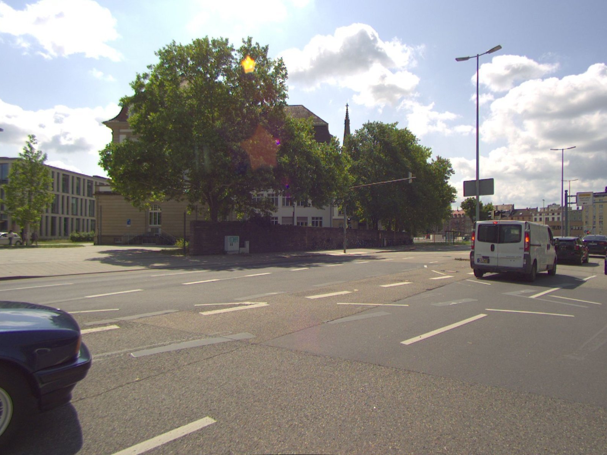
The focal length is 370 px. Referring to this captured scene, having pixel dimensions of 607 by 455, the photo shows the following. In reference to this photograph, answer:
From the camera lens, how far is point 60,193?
68349 millimetres

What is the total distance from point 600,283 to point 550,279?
1304 millimetres

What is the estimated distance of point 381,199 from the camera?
4690cm

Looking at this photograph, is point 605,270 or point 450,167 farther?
point 450,167

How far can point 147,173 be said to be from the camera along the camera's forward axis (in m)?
26.7

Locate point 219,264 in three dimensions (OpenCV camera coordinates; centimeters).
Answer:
(-421, 178, 1858)

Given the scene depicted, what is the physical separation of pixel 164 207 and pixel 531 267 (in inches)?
1545

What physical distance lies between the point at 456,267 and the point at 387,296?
27.8ft

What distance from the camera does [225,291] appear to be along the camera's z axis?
9318 mm

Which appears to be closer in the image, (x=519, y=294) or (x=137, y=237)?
(x=519, y=294)

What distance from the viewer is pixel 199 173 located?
26.8 metres

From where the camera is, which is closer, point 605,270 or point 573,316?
point 573,316

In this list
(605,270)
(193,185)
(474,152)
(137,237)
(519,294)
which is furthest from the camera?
(137,237)

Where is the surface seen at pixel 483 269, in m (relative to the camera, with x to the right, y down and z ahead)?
(5.96, 1.34, 12.52)

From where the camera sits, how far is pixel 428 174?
58.5 meters

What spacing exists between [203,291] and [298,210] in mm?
48862

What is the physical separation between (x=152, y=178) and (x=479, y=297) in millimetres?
23957

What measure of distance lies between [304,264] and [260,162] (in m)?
7.95

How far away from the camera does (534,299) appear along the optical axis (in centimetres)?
841

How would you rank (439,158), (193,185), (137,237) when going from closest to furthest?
(193,185)
(137,237)
(439,158)

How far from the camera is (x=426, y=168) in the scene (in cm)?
5776

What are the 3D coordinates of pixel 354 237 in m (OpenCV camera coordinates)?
(5.95, 1.21, 44.36)

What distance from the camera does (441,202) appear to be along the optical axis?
59677 millimetres
